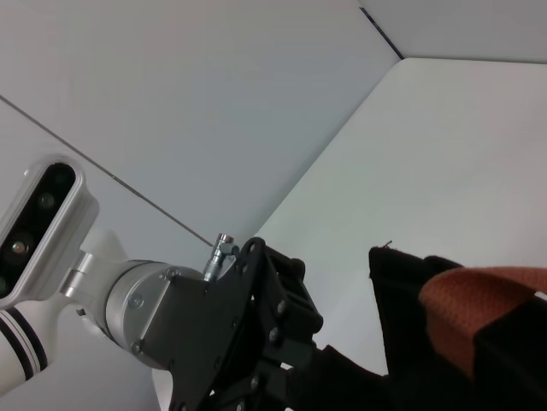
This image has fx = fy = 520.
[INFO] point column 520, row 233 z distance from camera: 446 millimeters
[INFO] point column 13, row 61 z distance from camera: 623 millimeters
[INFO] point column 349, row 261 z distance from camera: 585 millimeters
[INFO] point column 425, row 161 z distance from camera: 594 millimeters
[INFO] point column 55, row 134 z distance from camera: 667 millimeters
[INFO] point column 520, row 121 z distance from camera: 528 millimeters
